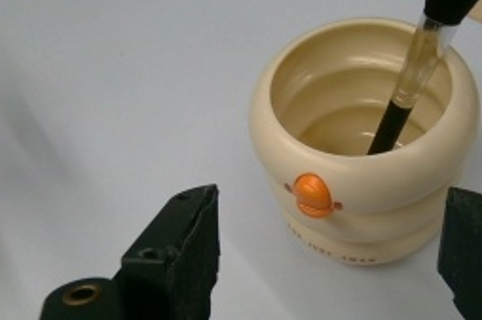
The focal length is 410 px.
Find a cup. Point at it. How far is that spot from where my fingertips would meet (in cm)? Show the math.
Where the fingertips would meet: pixel (322, 207), depth ≈ 11.2 cm
Cup: pixel (361, 201), depth ≈ 16.4 cm
Forward = object depth - fingertip depth = 16.4 - 11.2 = 5.2 cm
Right of the fingertips ≈ 2.0 cm
Down from the fingertips ≈ 0.1 cm
Distance = √(forward² + right² + down²) = √(5.2² + 2.0² + 0.1²) = 5.6 cm
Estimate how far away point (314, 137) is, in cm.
24.6
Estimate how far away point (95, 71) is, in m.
0.372
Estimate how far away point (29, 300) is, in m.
0.270
